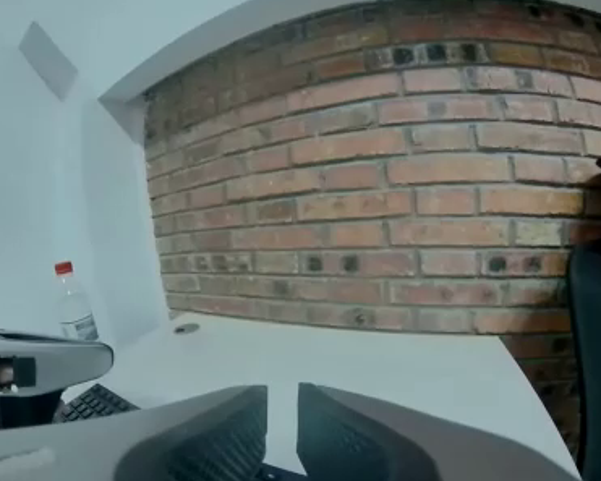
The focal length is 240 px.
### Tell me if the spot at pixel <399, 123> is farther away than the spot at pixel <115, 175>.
No

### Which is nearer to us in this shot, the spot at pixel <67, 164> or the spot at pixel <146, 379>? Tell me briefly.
The spot at pixel <146, 379> is the nearer one.

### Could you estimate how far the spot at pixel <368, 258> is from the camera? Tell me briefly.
Approximately 19.2 in.

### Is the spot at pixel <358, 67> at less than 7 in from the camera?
No

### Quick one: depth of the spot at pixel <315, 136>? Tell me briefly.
Depth: 19.6 in.

